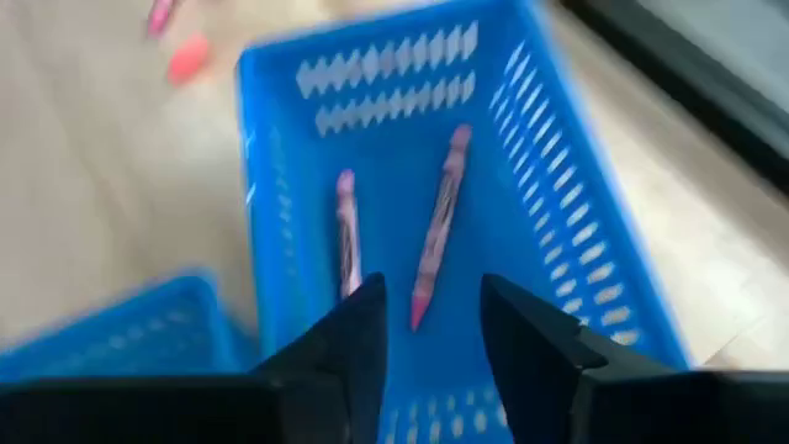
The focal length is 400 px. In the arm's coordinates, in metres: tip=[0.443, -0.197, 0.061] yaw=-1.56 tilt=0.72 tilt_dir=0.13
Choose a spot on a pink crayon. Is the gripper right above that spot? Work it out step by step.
Pink crayon: at (459, 146)
Spot straight below the gripper: (443, 317)
Error right in the image ≈ 0.010 m
Error up in the image ≈ 0.077 m
Image right, in the arm's axes = (cos(yaw), sin(yaw)) = (cos(-1.56), sin(-1.56)) = (0.011, -1.000)
Image up, in the arm's axes = (-sin(yaw), cos(yaw)) = (1.000, 0.011)
Move = error right · image right + error up · image up = 0.010 · (0.011, -1.000) + 0.077 · (1.000, 0.011) = (0.077, -0.009) m
Target = tip + move = (0.443, -0.197) + (0.077, -0.009) = (0.520, -0.206) m
Length of the move = √(0.077² + (-0.009)²) = 0.078 m
Lined up (within 0.02 m)? 0.078 ≥ 0.02, so no
